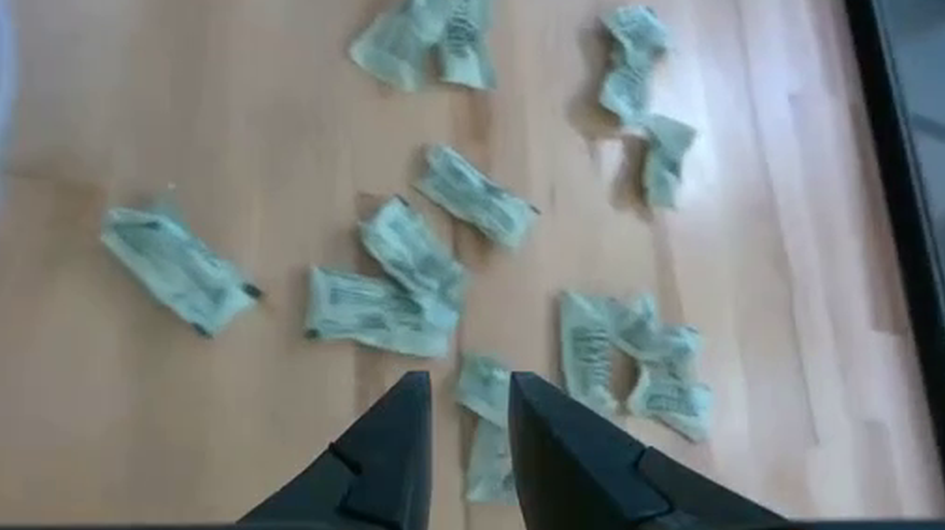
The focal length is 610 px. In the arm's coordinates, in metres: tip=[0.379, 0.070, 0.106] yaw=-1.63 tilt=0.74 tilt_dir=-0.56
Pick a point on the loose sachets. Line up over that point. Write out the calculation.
Loose sachets: at (393, 286)
Where the gripper would land: (319, 436)
Gap right in the image ~ 0.024 m
Gap up in the image ~ 0.057 m
Image right, in the arm's axes = (cos(yaw), sin(yaw)) = (cos(-1.63), sin(-1.63)) = (-0.059, -0.998)
Image up, in the arm's axes = (-sin(yaw), cos(yaw)) = (0.998, -0.059)
Move = gap right * image right + gap up * image up = 0.024 * (-0.059, -0.998) + 0.057 * (0.998, -0.059) = (0.055, -0.027) m
Goal = tip + move = (0.379, 0.070) + (0.055, -0.027) = (0.434, 0.043) m
Distance to move = sqrt(0.055**2 + (-0.027)**2) = 0.061 m
Lined up before moving (within 0.02 m)? 0.061 >= 0.02, so no
